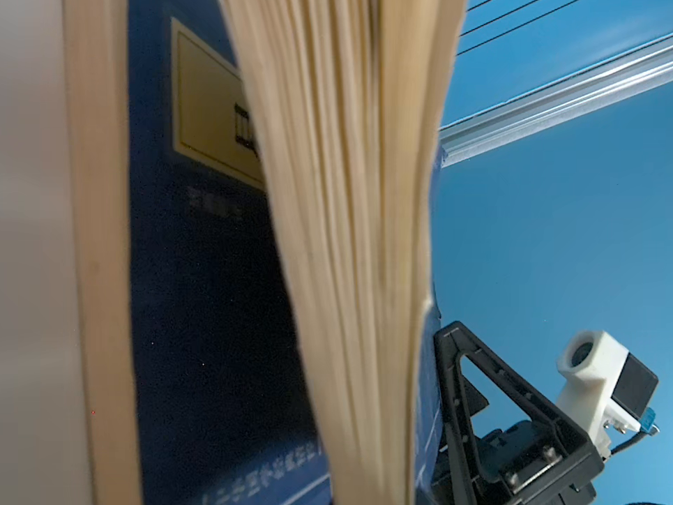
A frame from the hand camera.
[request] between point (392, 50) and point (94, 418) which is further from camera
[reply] point (94, 418)
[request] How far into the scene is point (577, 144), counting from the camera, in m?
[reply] 0.647
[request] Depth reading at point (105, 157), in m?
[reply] 0.095
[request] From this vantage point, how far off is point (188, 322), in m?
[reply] 0.100
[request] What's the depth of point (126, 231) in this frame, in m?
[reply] 0.091
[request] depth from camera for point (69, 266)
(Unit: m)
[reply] 0.095
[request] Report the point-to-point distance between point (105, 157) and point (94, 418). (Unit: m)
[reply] 0.045
